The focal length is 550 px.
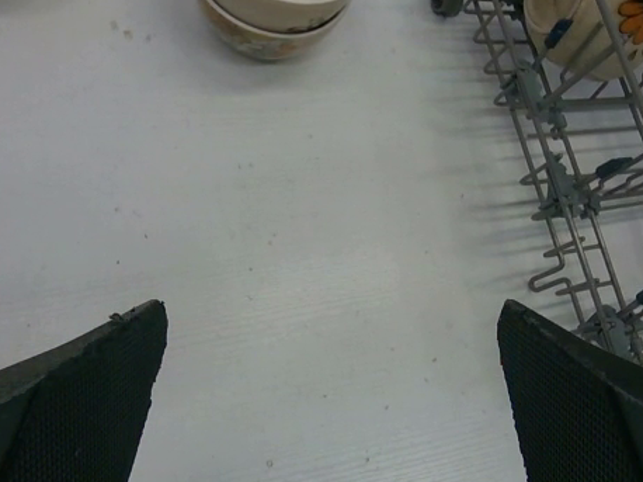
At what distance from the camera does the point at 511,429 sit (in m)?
0.39

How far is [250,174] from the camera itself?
392 millimetres

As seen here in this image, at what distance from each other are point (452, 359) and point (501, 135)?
0.20 meters

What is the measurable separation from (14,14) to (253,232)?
21.8cm

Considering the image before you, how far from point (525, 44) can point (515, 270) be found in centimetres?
20.5

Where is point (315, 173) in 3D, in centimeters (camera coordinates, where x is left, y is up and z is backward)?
(0.4, 4.9, -40.5)

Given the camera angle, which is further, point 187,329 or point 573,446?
point 187,329

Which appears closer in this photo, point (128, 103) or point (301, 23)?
point (301, 23)

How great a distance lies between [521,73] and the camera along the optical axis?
0.40 metres

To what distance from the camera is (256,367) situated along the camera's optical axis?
1.165 ft

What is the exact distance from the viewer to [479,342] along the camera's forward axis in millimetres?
400

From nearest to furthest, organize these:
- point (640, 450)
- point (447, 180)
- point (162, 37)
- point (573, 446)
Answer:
1. point (640, 450)
2. point (573, 446)
3. point (162, 37)
4. point (447, 180)

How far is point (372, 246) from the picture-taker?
0.40 metres

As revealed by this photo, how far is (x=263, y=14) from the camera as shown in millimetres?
345

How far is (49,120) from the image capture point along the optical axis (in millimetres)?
367

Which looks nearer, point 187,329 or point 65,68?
point 187,329

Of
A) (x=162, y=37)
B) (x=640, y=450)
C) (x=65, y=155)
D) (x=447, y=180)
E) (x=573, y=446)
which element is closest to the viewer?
(x=640, y=450)

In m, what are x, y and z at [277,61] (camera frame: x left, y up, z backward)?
(0.034, 0.138, -0.423)

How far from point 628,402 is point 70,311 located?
0.33m

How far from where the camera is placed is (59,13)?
1.279 feet

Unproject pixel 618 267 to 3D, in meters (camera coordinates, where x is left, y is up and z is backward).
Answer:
(-0.251, -0.023, -0.446)

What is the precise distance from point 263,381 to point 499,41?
1.147 feet

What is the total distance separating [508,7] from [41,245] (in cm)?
40.8
